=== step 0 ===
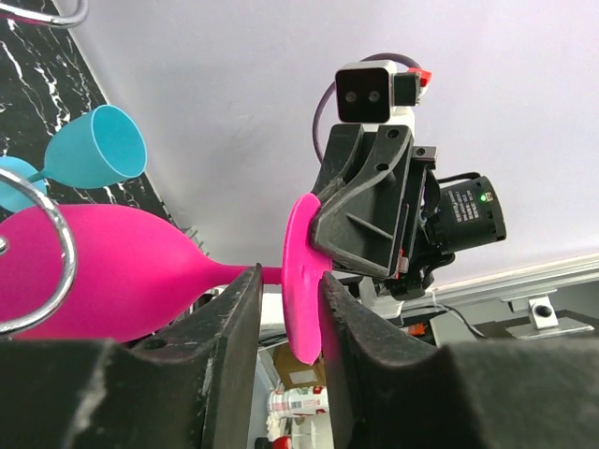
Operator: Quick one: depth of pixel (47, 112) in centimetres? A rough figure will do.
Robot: 52
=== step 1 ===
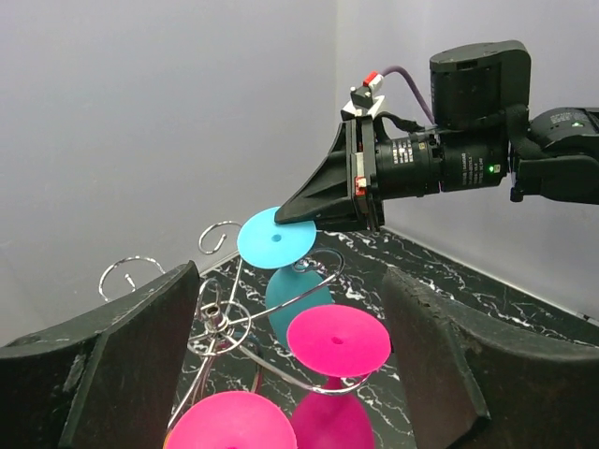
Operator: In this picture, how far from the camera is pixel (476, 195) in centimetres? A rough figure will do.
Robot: 77
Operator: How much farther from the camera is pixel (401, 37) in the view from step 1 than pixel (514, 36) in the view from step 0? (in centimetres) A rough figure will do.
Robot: 20
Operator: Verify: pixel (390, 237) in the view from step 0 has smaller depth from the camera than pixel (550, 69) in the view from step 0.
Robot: Yes
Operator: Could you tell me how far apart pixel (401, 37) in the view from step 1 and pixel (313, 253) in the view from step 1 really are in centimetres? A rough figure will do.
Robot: 50
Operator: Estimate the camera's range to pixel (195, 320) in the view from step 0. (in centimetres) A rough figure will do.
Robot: 9
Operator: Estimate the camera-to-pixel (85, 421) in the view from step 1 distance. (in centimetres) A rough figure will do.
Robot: 7
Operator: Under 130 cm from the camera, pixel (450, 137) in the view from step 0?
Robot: Yes
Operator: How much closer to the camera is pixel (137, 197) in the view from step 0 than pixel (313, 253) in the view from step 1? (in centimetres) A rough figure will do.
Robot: 22
